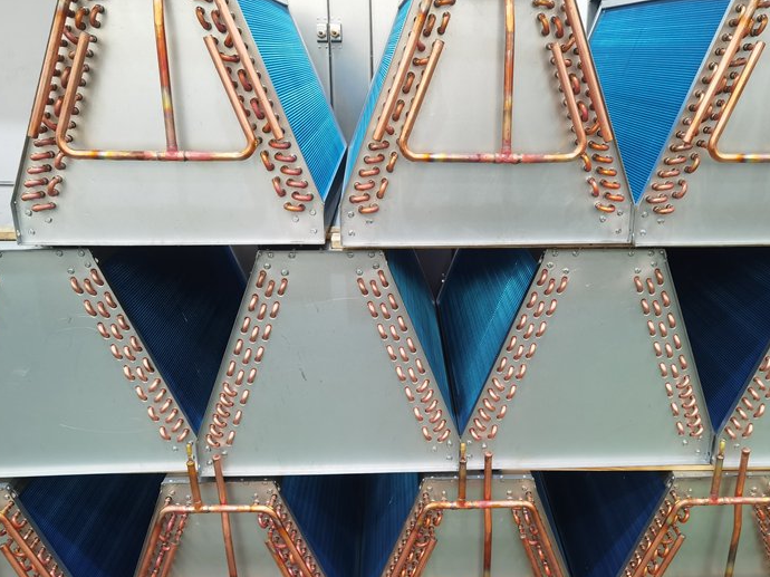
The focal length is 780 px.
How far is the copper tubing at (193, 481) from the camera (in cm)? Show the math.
Endpoints: (188, 443), (198, 512)
Actual size ≈ 14.9 cm
Size in pixels = √((198 - 188)² + (512 - 443)²) = 70 px
Distance from the camera = focal length × actual size / size in pixels = 780 × 14.9 / 70 = 166.0 cm
